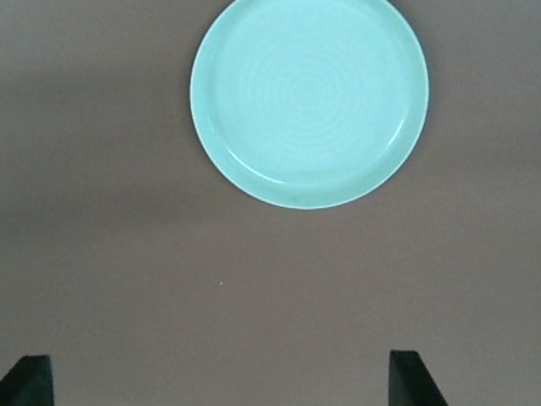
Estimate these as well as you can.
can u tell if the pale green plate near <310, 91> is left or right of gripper right
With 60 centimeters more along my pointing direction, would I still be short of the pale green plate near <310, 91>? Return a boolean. False
